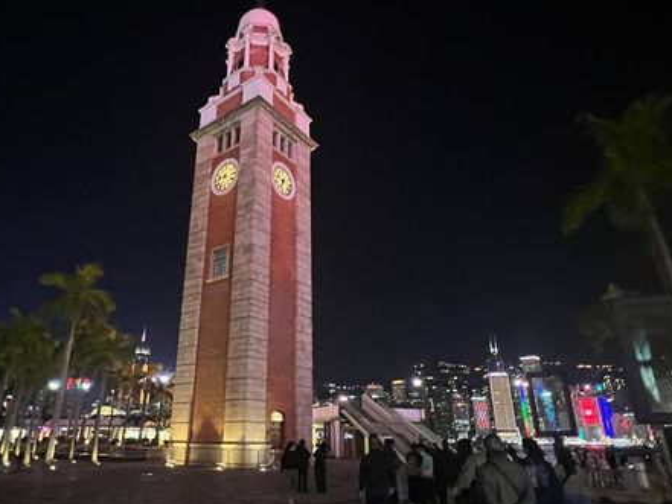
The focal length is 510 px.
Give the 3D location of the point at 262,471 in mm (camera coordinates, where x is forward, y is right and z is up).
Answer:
(25430, -3802, -10700)

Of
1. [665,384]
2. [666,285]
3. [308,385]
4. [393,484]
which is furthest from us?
[308,385]

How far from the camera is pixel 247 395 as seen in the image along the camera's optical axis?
88.1ft

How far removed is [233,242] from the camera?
1203 inches

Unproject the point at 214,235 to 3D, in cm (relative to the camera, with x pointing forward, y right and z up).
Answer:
(3200, -803, 112)

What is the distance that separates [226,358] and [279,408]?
414 cm

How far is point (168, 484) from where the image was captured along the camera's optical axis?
59.7 ft

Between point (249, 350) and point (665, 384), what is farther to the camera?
point (249, 350)

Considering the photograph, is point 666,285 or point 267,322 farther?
point 267,322

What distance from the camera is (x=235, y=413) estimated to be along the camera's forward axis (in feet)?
88.5

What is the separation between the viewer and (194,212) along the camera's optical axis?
110ft

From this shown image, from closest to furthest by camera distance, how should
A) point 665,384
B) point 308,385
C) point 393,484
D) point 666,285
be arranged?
point 665,384, point 393,484, point 666,285, point 308,385

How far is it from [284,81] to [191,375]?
22875mm

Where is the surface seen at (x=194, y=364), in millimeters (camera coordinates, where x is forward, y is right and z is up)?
(29627, -8534, -6567)

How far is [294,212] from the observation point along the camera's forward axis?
34704 mm

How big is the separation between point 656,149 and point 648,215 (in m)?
1.80

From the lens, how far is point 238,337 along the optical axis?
92.1 ft

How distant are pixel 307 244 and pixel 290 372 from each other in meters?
8.74

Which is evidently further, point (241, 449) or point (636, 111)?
point (241, 449)

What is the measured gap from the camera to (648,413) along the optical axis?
25.4ft

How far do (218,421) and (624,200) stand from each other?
21895 millimetres

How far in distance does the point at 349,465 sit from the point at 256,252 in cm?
1646

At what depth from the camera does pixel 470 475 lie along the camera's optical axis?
23.8 feet
